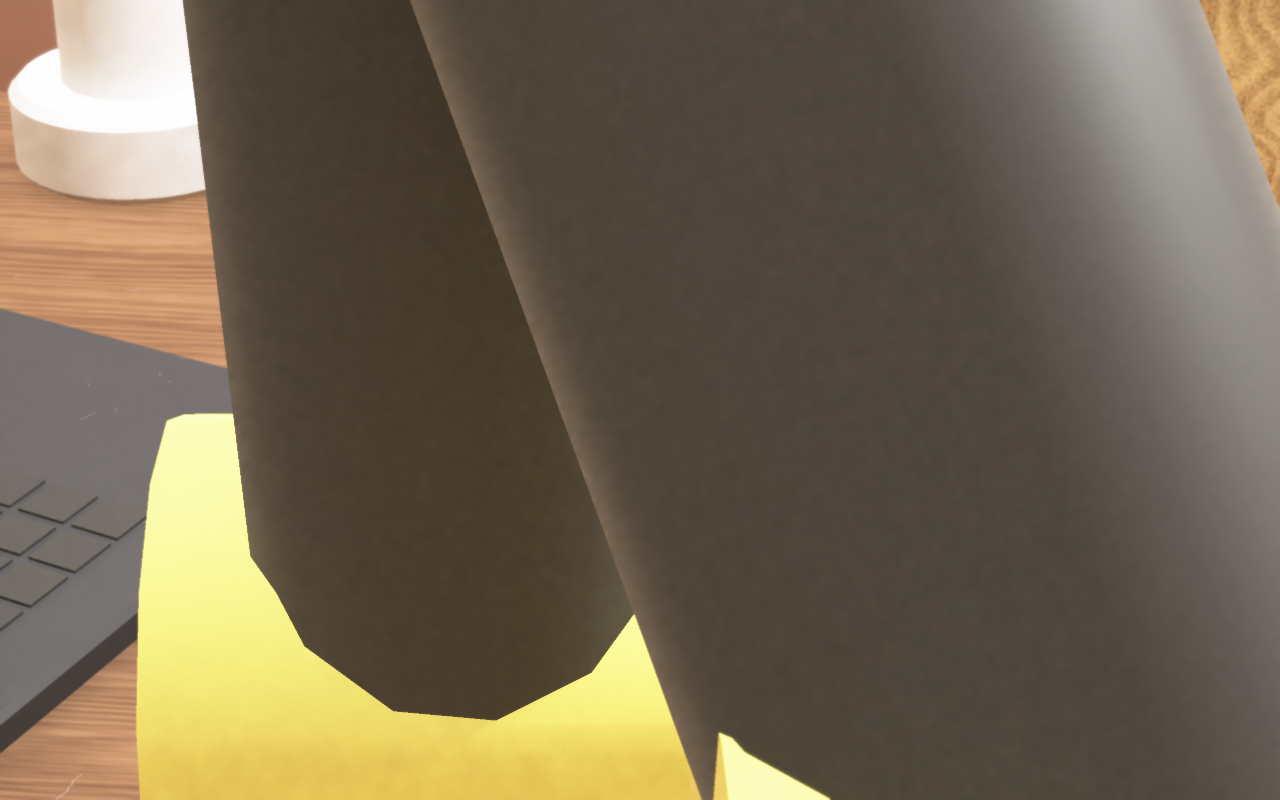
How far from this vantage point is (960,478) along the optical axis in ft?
0.70

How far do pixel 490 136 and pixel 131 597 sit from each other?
0.43 meters

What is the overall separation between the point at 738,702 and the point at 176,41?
2.326 ft

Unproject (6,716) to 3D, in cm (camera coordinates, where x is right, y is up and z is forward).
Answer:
(-16.0, -8.0, 60.0)

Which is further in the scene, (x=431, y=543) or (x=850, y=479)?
(x=431, y=543)

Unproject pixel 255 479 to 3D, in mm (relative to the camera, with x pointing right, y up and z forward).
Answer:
(-62, -13, 387)

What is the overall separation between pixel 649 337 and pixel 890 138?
30mm

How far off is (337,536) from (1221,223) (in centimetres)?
18.7

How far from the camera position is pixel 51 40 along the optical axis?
1.22 meters

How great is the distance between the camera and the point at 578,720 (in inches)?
15.77

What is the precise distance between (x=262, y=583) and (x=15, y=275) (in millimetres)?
475

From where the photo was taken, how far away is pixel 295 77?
12.54 inches

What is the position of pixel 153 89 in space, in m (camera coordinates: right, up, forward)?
(-0.183, 0.117, 0.897)

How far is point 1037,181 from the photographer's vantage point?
8.52 inches

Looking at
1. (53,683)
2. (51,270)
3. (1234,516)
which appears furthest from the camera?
(51,270)

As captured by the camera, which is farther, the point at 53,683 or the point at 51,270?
the point at 51,270

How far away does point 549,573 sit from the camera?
381mm

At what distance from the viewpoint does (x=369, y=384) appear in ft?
1.15

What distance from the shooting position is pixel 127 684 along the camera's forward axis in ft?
2.07

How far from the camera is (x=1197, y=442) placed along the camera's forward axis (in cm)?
21.7

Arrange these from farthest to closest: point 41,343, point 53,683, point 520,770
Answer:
point 41,343 > point 53,683 > point 520,770

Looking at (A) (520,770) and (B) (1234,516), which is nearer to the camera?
(B) (1234,516)

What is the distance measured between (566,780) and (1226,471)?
0.20 meters
